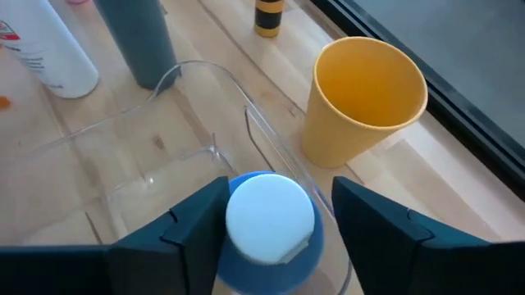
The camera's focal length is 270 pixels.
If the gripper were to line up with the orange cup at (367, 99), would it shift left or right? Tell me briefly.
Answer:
Aligning the TCP with the orange cup at (367, 99) requires a shift to the right.
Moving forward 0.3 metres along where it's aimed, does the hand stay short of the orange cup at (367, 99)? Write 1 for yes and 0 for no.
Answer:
0
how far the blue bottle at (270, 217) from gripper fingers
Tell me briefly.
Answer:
The separation between the fingertips and the blue bottle at (270, 217) measures 26 millimetres.
